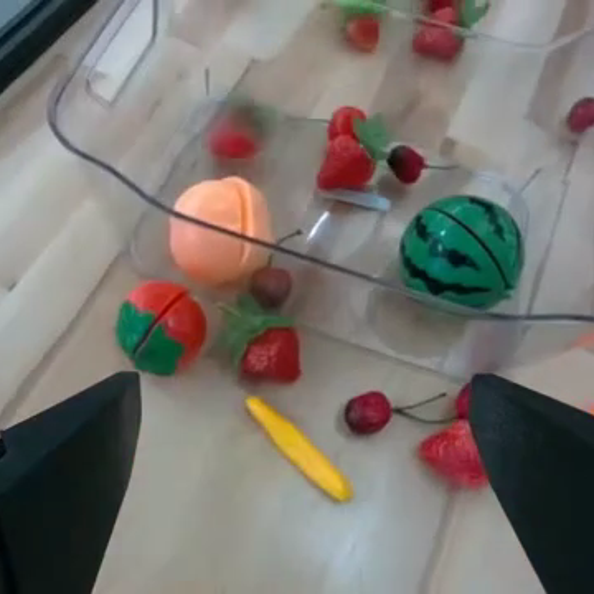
(1) After a quarter turn clockwise of the image, which of the red-green tomato at 159,324 or the peach-coloured fruit at 221,230 lies closer to the left edge?
Solution: the red-green tomato
(2) If you slide a card upward over the picture from the bottom, which of the red-green tomato at 159,324 or the peach-coloured fruit at 221,230 disappears later?
Solution: the peach-coloured fruit
